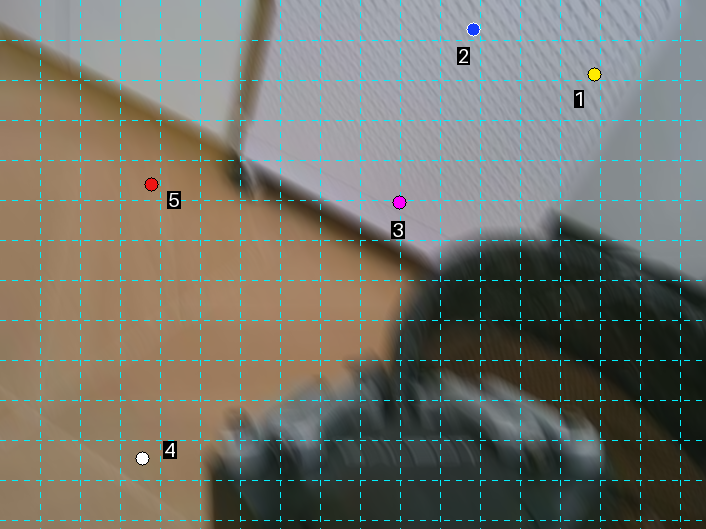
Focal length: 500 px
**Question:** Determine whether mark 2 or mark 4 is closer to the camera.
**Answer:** The closer one is mark 4.

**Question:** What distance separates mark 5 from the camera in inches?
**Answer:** 34.7 inches, roughly.

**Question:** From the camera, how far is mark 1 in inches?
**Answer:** About 25.3 inches.

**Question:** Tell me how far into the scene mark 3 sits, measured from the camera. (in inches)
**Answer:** Mark 3 sits about 32.8 inches away.

